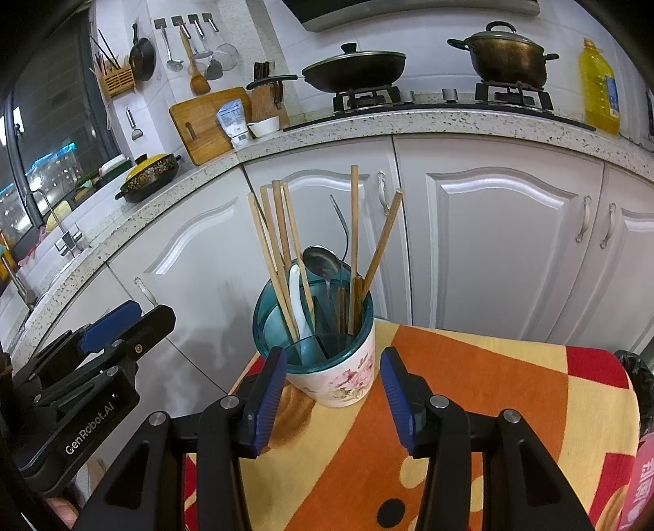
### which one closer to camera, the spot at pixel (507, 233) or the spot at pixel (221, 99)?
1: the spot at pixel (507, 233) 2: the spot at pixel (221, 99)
1: the spot at pixel (507, 233)

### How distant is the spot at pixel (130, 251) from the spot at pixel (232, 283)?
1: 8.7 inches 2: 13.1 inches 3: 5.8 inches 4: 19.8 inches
2: 13.1 inches

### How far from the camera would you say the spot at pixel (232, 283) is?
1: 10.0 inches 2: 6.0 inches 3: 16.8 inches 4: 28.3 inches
4: 28.3 inches

